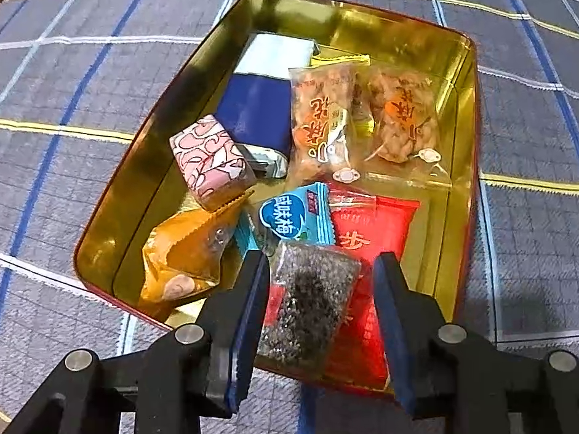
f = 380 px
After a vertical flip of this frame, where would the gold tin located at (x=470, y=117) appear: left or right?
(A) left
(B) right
(B)
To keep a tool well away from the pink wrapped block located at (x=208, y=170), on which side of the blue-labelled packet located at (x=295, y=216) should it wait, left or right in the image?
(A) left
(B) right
(B)
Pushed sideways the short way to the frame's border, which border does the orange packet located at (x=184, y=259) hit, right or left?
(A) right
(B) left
(B)
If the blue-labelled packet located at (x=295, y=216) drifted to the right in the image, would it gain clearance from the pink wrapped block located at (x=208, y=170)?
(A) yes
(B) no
(A)
